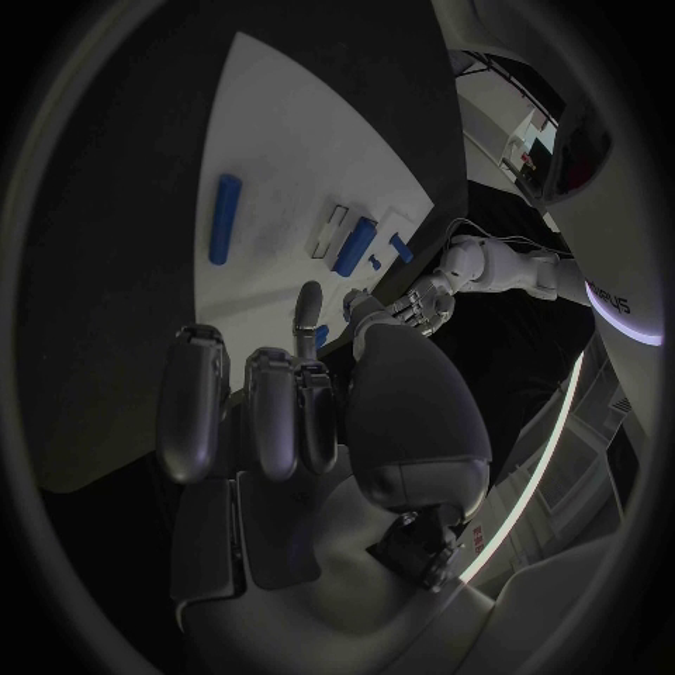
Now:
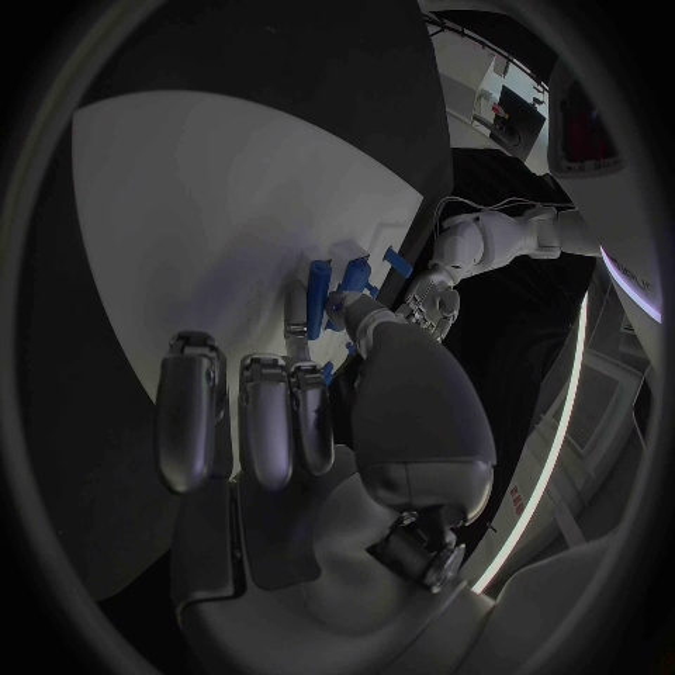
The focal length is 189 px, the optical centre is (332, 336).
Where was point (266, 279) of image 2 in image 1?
[300, 200]
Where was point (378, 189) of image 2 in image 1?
[394, 176]
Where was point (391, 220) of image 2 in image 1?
[401, 210]
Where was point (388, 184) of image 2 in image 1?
[403, 177]
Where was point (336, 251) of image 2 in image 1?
[353, 207]
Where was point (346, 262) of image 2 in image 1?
[358, 217]
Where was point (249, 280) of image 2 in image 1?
[289, 194]
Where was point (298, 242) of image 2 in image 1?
[328, 186]
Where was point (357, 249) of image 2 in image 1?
[368, 214]
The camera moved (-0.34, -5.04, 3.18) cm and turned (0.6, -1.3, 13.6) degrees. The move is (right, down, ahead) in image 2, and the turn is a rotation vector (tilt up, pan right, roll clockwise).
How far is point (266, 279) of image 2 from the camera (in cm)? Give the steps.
Match in image 1: (300, 200)
Lens distortion: too large to triangulate
Depth ≈ 10.5 cm
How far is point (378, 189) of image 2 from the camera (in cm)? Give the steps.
Match in image 1: (394, 176)
Lens distortion: too large to triangulate
Depth ≈ 14.8 cm
